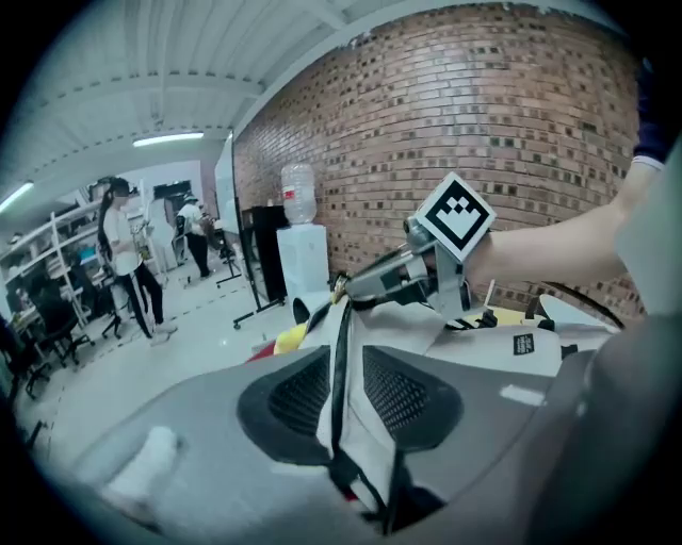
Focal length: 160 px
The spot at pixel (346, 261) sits 4 feet from the camera.
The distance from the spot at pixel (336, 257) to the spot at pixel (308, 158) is 3 feet.
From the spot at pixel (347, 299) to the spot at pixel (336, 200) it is 4 feet.
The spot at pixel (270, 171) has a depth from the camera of 6 feet.
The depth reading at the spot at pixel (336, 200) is 4 feet.
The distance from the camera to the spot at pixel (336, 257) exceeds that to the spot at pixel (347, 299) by 4 feet.
